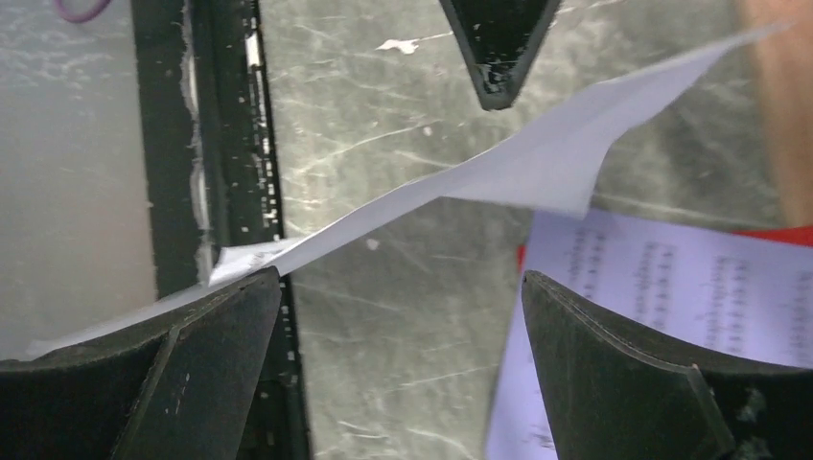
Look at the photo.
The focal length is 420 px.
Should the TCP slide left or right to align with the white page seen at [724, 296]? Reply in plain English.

Should be right.

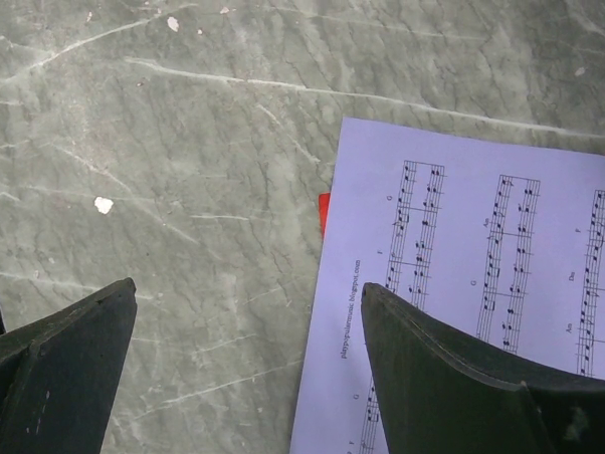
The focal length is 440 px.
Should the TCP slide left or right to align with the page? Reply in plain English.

Should be right.

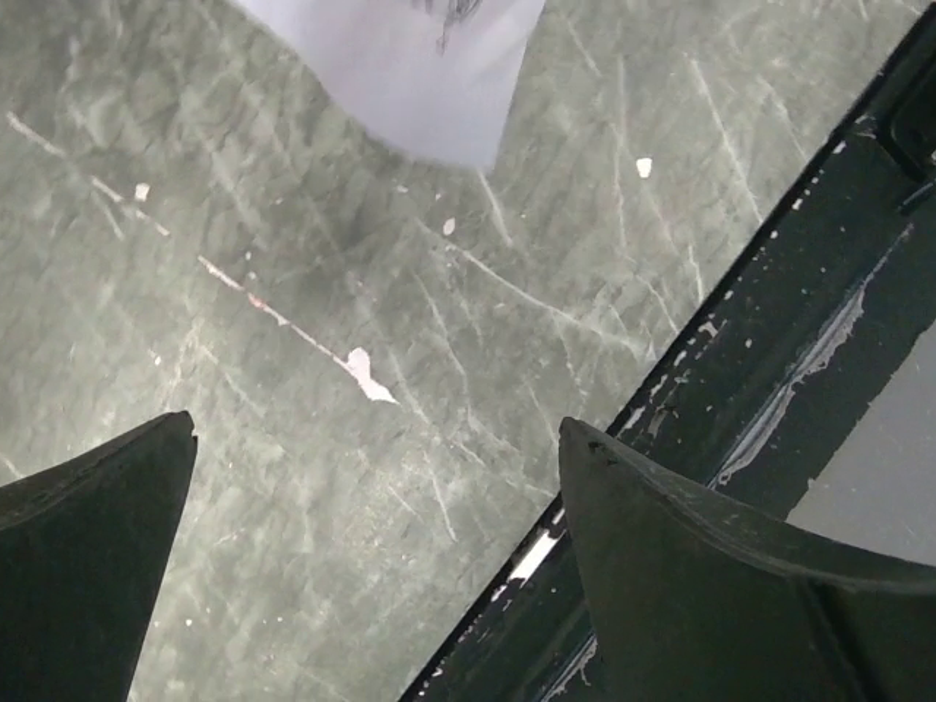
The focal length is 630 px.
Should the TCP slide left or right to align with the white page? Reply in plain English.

Should be right.

